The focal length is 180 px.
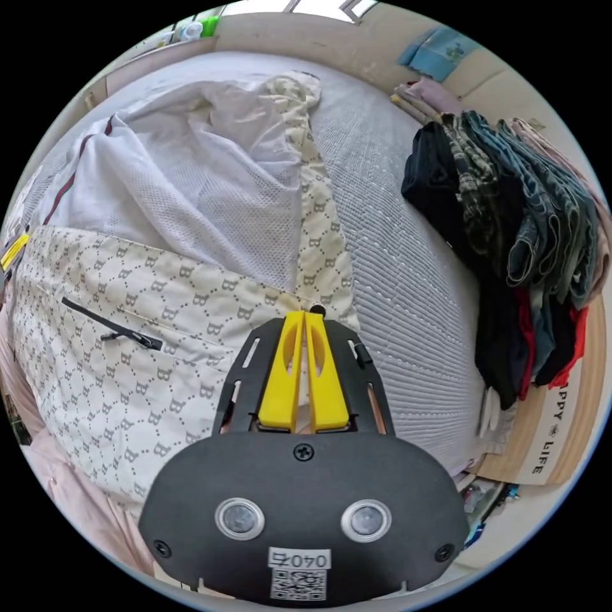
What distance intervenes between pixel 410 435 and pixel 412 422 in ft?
0.07

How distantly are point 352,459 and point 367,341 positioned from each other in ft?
0.54

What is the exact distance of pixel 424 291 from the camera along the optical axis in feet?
0.79

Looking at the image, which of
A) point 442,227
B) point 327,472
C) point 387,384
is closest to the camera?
point 327,472

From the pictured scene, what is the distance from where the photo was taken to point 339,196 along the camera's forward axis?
0.719ft

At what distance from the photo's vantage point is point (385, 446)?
0.04 m

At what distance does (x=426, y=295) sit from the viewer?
242 mm

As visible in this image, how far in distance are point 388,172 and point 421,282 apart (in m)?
0.24

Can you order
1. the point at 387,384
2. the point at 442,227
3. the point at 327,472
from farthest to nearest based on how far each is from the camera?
1. the point at 442,227
2. the point at 387,384
3. the point at 327,472

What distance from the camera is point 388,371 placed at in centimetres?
19.9

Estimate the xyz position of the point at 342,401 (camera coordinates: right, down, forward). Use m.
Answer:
(0.014, 0.036, 0.065)

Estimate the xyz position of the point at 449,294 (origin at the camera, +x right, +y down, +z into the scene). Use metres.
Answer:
(0.263, -0.031, 0.268)

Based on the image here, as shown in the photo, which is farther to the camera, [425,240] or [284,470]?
[425,240]

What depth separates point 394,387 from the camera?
19.9 cm

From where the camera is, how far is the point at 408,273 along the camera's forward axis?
23.4 centimetres

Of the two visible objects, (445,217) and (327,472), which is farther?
(445,217)

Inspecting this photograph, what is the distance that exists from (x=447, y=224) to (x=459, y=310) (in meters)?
0.17

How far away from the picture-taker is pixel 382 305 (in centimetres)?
20.8

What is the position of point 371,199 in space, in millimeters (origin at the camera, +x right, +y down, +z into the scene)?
(102, -176, 240)

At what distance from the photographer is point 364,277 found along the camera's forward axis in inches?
8.13

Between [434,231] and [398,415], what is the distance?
0.34m

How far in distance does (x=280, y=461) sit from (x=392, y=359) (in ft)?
0.65

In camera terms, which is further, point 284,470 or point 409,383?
point 409,383
